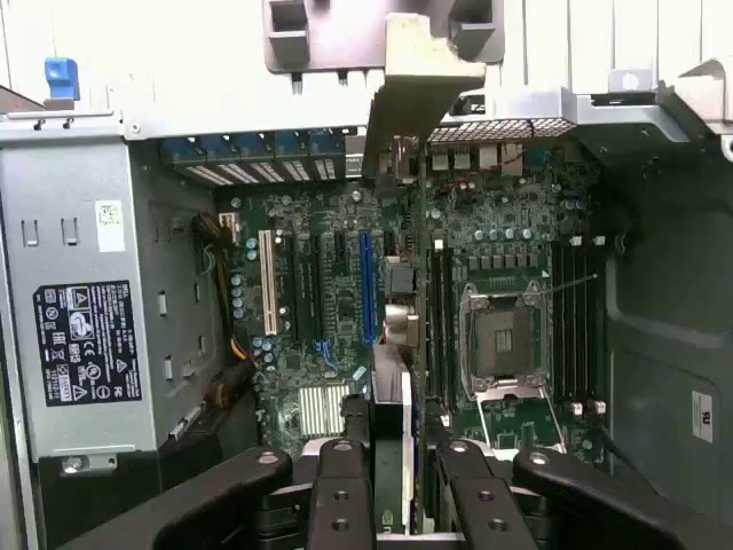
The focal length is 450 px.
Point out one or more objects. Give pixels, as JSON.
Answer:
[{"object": "gpu", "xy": [394, 321]}]

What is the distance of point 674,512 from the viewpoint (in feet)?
0.269

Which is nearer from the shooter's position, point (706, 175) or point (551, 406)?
point (706, 175)

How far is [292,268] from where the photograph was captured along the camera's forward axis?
1.231 ft

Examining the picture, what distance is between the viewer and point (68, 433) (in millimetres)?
237

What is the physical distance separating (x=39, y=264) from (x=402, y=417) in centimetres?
21.3

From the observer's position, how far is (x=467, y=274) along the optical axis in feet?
1.265

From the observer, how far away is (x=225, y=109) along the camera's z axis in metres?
0.224

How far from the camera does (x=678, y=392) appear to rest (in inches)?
12.28

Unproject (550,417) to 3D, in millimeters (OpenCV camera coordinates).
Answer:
(163, 121, 396)

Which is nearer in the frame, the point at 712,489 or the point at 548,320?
the point at 712,489

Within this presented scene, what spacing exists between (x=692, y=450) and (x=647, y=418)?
0.045m

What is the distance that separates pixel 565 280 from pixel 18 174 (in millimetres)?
388

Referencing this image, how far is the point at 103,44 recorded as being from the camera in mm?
379

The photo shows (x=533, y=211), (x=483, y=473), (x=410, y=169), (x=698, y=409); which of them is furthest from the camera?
(x=533, y=211)

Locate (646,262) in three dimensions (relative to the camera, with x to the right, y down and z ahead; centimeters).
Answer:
(21.4, -1.3, 34.0)

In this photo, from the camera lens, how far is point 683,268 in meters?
0.297

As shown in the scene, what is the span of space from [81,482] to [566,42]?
486 mm
